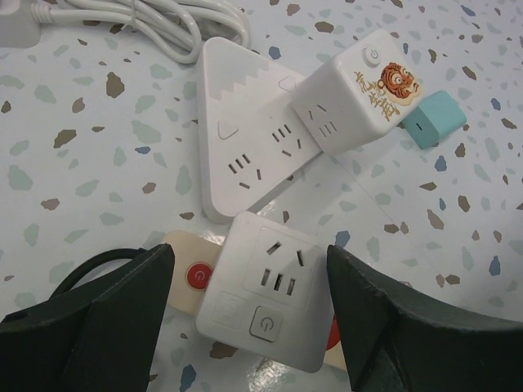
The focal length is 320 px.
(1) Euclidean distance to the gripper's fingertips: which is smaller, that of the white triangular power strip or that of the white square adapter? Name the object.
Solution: the white square adapter
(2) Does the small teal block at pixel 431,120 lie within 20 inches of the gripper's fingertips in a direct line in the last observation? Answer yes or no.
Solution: yes
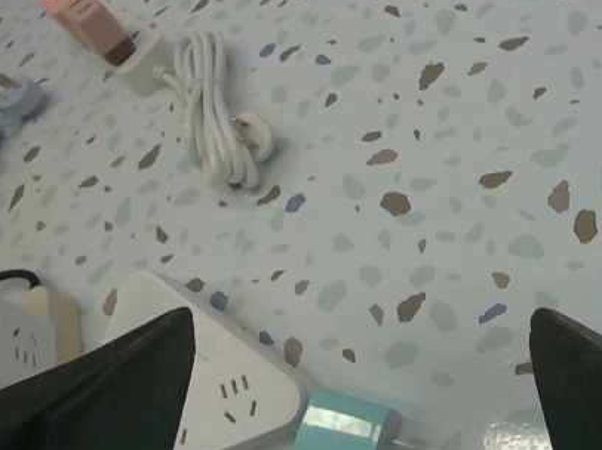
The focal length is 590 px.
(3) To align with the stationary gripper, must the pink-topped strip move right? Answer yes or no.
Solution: yes
